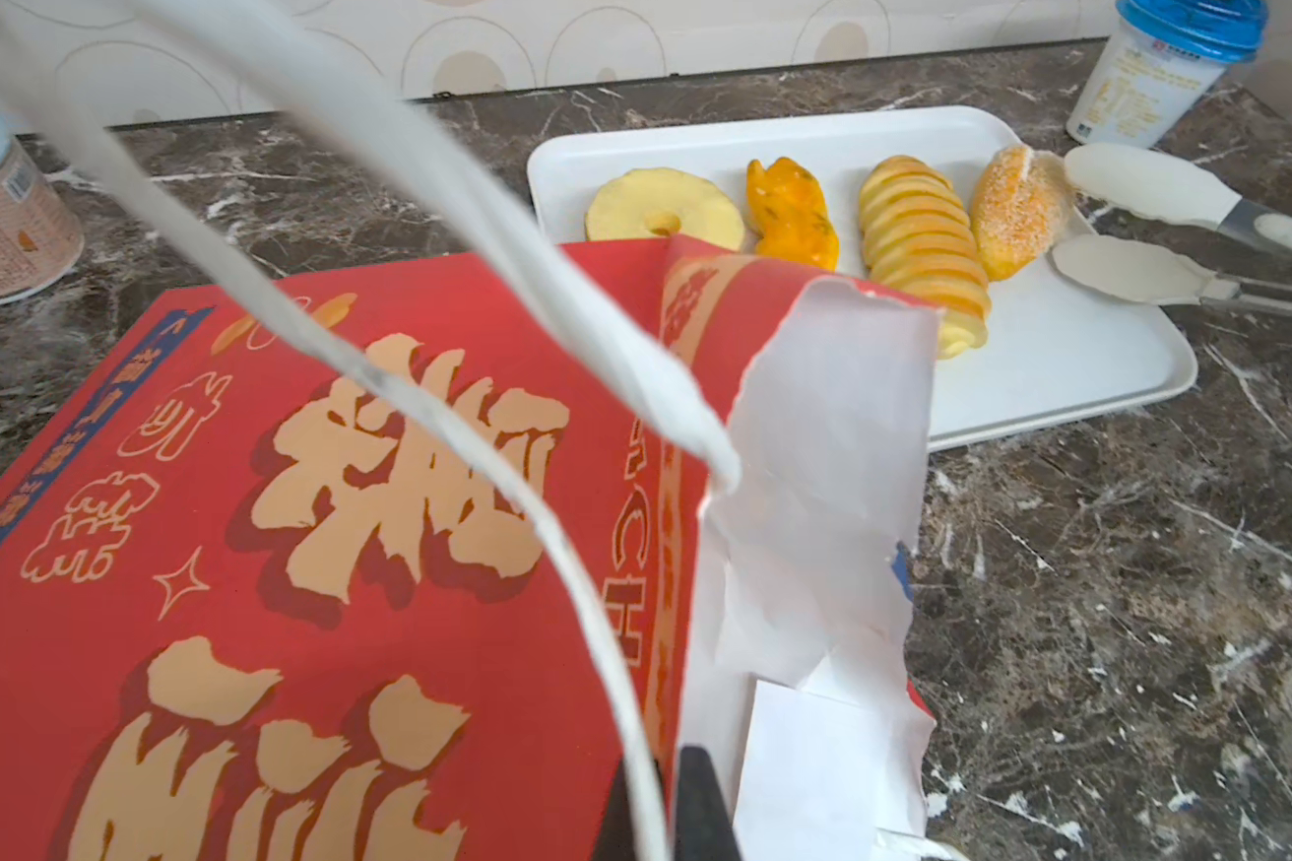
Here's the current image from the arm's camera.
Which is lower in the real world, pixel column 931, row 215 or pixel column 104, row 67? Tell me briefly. Of pixel column 931, row 215 and pixel column 104, row 67, pixel column 104, row 67 is lower.
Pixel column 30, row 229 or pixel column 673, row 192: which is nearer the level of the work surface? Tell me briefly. The one that's lower is pixel column 30, row 229.
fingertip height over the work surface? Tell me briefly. The tool tip's height over the work surface is 19.2cm.
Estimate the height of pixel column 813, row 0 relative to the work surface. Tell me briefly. Measured up from the work surface, pixel column 813, row 0 is at 2.9cm.
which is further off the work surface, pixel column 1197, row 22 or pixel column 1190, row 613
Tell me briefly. The one that's higher is pixel column 1197, row 22.
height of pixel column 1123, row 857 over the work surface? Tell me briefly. Pixel column 1123, row 857 is 0.0cm above the work surface.
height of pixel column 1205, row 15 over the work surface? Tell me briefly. Pixel column 1205, row 15 is 10.5cm above the work surface.
